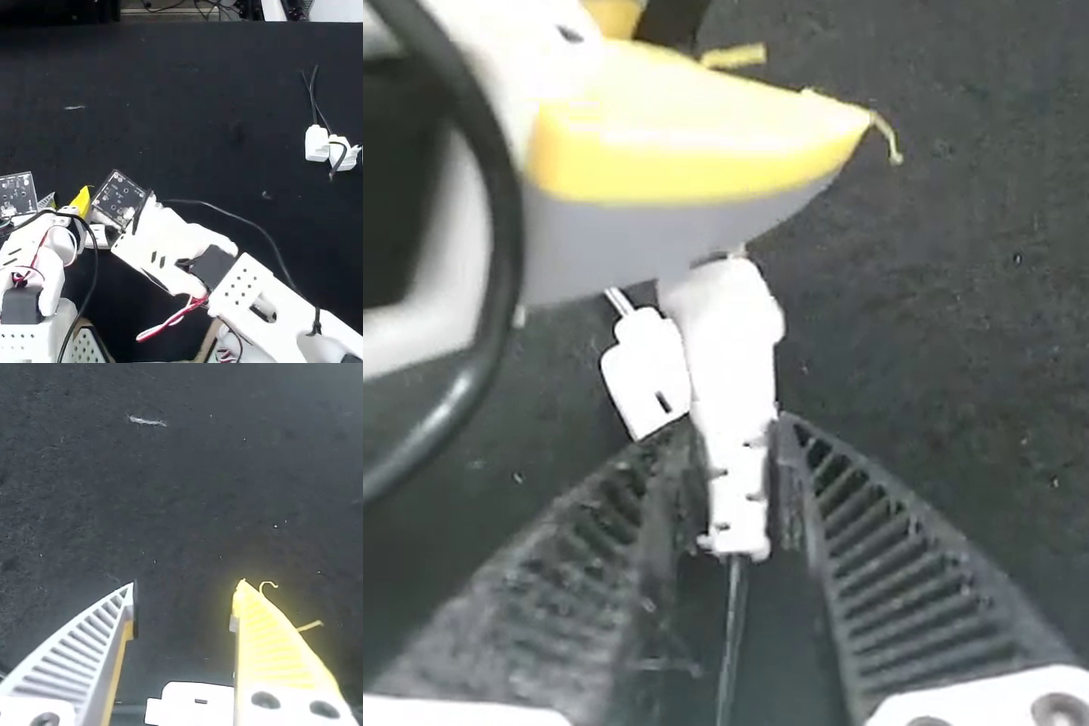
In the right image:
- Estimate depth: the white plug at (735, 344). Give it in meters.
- Approximately 0.122 meters
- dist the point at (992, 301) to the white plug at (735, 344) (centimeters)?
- Approximately 12.7 centimeters
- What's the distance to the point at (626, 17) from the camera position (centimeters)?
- Approximately 14.2 centimeters
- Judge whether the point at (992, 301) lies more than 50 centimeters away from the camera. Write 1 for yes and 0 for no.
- 0
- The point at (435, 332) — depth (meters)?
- Approximately 0.108 meters
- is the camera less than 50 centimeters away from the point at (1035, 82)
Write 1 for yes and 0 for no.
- 1
